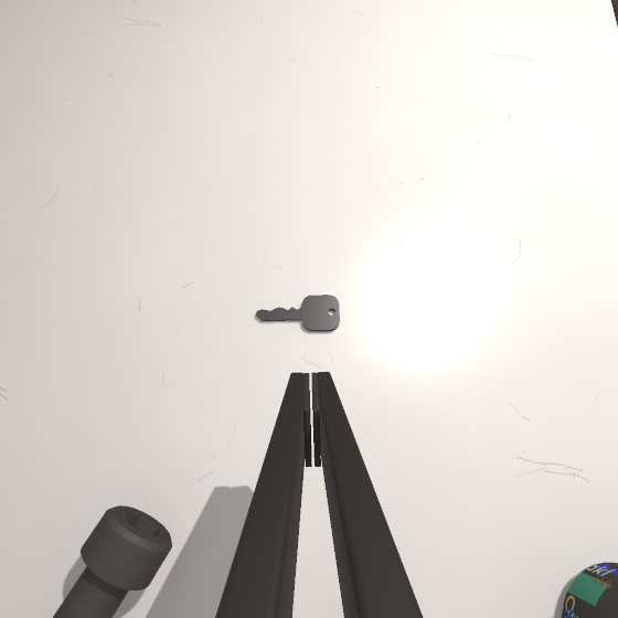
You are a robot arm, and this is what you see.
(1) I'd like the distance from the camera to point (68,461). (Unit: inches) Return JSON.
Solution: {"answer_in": 7.0}
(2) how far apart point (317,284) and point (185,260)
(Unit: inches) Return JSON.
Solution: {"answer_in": 3.1}
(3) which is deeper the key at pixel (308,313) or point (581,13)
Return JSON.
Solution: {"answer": "point (581,13)"}
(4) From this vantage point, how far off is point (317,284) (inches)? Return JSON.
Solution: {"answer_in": 8.4}
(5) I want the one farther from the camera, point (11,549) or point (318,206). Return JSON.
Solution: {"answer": "point (318,206)"}
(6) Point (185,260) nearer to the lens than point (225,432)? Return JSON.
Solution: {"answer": false}
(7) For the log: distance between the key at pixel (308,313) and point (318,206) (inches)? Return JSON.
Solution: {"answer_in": 2.8}
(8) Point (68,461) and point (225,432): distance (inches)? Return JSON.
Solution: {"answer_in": 2.9}
